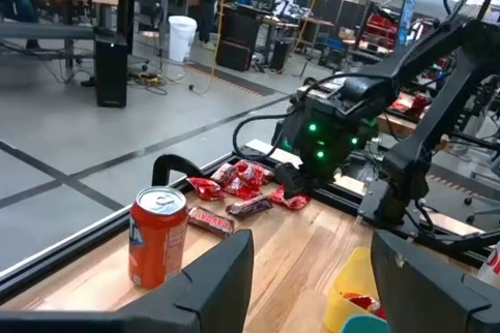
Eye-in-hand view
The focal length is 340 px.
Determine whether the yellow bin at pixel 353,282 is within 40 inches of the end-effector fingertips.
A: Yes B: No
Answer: A
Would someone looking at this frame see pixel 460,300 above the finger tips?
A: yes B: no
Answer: B
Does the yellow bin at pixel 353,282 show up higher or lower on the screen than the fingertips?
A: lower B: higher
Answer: A
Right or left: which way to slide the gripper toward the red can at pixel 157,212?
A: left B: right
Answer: A
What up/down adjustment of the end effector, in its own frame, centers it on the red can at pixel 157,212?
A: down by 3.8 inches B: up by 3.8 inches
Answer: A
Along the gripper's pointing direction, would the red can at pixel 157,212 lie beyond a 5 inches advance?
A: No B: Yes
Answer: B
